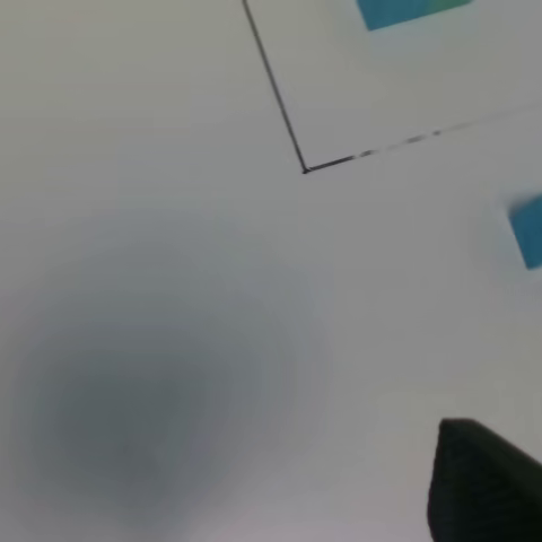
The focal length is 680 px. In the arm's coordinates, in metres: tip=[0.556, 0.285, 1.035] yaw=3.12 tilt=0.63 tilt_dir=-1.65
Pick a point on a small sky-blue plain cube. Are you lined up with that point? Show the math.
Small sky-blue plain cube: at (532, 219)
Going straight down, the gripper lands at: (180, 435)
Gap right in the picture ≈ 0.222 m
Gap up in the picture ≈ 0.130 m
Picture right, in the arm's axes = (cos(yaw), sin(yaw)) = (cos(3.12), sin(3.12)) = (-1.000, 0.022)
Picture up, in the arm's axes = (-sin(yaw), cos(yaw)) = (-0.022, -1.000)
Move = gap right · picture right + gap up · picture up = 0.222 · (-1.000, 0.022) + 0.130 · (-0.022, -1.000) = (-0.225, -0.125) m
Target = tip + move = (0.556, 0.285) + (-0.225, -0.125) = (0.331, 0.160) m
Distance to move = √((-0.225)² + (-0.125)²) = 0.257 m
Lined up (within 0.02 m)? 0.257 ≥ 0.02, so no
